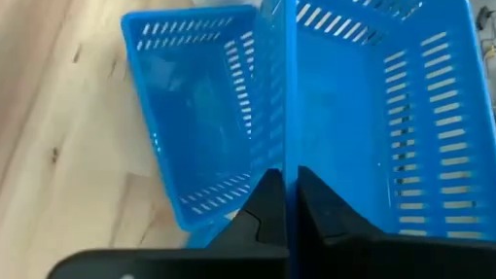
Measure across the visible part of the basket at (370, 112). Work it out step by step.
Physical size ≈ 19.9 cm
Edge pixels: (155, 147), (485, 80)
Size in pixels = √((485 - 155)² + (147 - 80)²) = 337 px
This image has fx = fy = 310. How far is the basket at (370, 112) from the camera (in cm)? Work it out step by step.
Distance from the camera = focal length × physical size / size in pixels = 310 × 19.9 / 337 = 18.3 cm
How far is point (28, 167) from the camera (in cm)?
21.9
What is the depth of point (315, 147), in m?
0.177
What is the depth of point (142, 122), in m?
0.265
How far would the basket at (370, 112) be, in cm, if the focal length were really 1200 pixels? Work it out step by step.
Distance from the camera = focal length × physical size / size in pixels = 1200 × 19.9 / 337 = 70.9 cm
